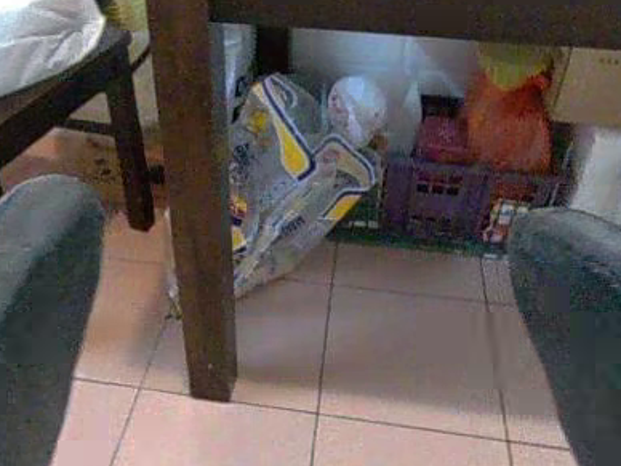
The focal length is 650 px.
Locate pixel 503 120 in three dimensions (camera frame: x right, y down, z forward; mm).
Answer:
(319, -187, 1091)

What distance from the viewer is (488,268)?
1.176 metres

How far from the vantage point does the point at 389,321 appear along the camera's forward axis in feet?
3.519

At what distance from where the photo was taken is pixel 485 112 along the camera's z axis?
109.6 cm

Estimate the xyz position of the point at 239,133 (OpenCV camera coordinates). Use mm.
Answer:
(-115, -159, 1030)

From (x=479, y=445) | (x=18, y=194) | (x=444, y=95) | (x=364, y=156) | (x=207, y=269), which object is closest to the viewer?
(x=18, y=194)

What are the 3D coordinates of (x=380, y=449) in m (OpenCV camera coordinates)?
(0.093, 0.292, 0.914)

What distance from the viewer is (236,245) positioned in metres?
1.044

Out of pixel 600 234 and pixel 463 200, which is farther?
pixel 463 200

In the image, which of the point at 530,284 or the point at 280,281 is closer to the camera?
the point at 530,284

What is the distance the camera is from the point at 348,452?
91.0 cm

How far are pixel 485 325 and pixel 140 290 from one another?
1.863 ft

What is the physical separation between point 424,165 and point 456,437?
1.437 feet

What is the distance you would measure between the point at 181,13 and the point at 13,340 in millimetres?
545

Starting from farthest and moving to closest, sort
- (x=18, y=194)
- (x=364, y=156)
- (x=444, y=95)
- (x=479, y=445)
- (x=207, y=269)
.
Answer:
(x=444, y=95), (x=364, y=156), (x=479, y=445), (x=207, y=269), (x=18, y=194)

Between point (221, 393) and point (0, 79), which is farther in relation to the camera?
point (221, 393)

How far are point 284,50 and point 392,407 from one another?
0.694 meters

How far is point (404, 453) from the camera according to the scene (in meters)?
0.913

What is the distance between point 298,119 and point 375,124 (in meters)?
0.156

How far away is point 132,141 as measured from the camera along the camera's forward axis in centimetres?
107.6

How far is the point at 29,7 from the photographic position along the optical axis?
0.786m

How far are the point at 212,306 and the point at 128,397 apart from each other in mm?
233

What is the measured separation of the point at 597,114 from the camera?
1042 millimetres
